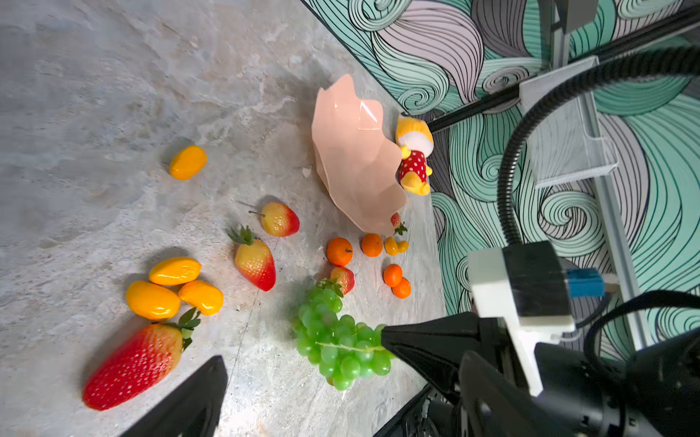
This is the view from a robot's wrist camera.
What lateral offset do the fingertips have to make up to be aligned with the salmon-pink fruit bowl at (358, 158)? right by 0.033 m
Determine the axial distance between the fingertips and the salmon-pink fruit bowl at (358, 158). 0.425 m
